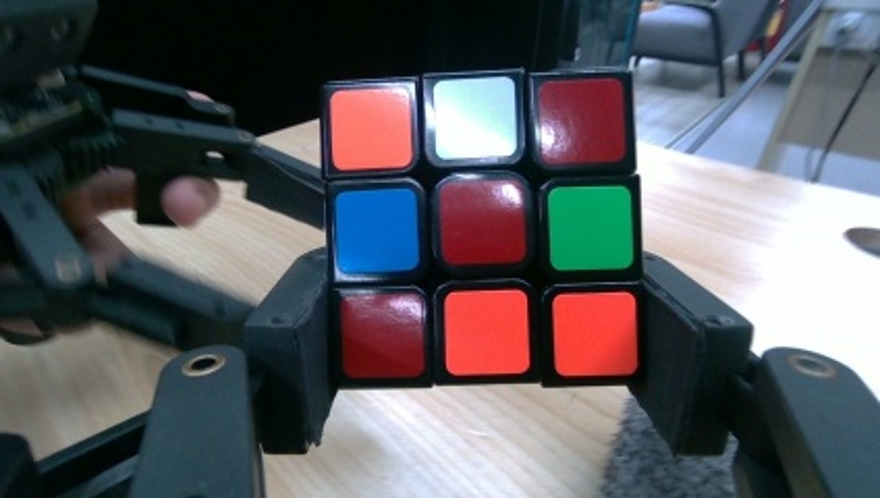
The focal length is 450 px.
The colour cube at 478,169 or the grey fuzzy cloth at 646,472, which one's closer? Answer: The nearer one is the colour cube.
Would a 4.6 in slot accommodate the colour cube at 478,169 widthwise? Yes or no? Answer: Yes.
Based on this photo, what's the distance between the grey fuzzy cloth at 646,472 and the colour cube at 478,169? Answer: Approximately 12.1 cm.
